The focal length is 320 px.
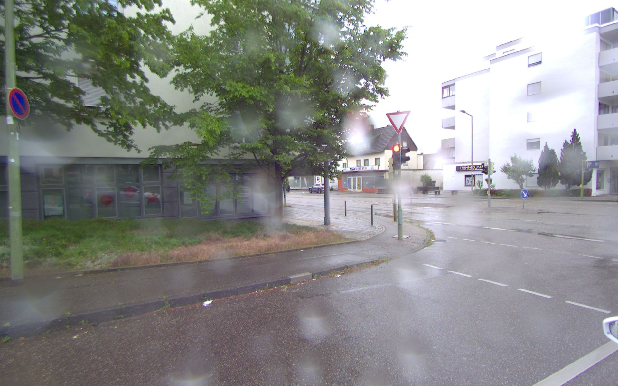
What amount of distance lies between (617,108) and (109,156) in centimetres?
4195

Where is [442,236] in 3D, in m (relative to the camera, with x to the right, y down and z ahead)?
(4.90, 1.47, 11.87)

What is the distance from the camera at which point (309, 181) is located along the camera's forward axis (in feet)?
214

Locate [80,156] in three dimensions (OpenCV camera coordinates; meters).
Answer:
(-7.17, -1.16, 9.85)

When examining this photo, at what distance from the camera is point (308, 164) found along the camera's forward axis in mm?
10248

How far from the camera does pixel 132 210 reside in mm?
10784

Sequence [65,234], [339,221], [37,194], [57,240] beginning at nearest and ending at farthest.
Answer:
1. [57,240]
2. [65,234]
3. [37,194]
4. [339,221]

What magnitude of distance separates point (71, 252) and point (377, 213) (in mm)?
17461

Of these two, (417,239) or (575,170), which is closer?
(417,239)

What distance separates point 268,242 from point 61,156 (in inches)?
283

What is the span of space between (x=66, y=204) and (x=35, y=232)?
3863 mm

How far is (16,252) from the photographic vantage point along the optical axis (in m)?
4.44

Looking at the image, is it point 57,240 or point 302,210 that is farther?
point 302,210

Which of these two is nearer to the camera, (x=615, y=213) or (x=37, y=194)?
(x=37, y=194)

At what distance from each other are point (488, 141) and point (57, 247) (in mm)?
40341

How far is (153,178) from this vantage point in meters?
11.3

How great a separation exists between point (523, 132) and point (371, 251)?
110ft

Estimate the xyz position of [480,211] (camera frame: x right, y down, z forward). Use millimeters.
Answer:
(10596, 945, 19813)

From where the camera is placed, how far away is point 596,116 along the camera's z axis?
29.0 metres

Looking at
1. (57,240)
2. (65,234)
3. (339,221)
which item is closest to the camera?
(57,240)

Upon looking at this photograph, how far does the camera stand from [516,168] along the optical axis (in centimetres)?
3099

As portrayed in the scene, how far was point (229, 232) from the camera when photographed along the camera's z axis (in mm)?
9055

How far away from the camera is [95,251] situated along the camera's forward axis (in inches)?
231
